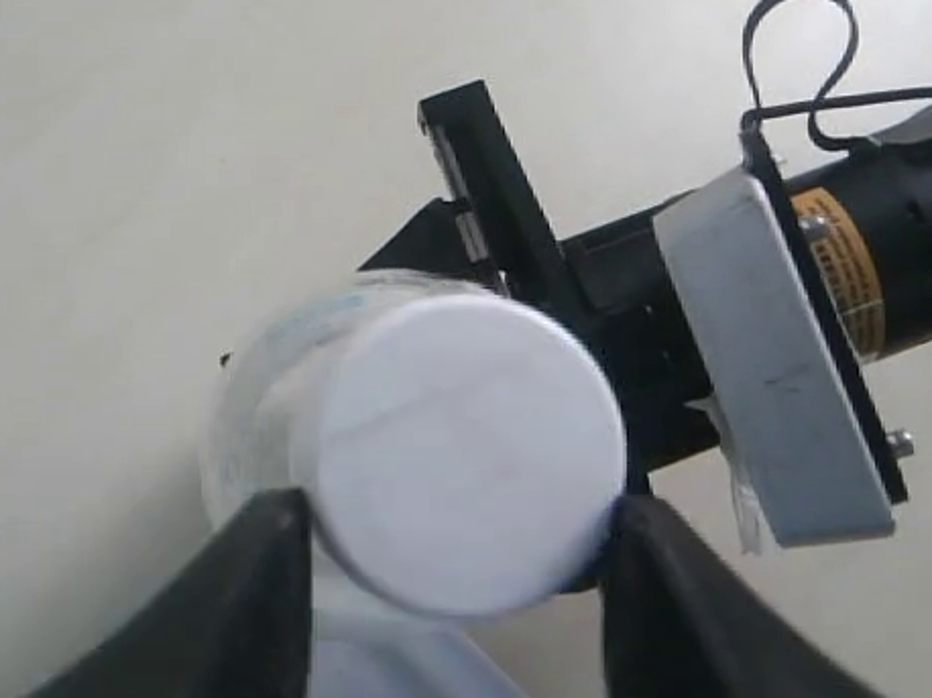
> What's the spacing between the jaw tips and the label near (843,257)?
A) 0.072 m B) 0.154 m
B)
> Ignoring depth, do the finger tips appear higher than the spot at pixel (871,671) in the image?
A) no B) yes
B)
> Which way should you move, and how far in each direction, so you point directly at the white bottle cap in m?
Left: 0.002 m / up: 0.018 m
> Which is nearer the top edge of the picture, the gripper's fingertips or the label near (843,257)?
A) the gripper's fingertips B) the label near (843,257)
B)
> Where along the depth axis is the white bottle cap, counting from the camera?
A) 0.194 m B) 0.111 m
B)
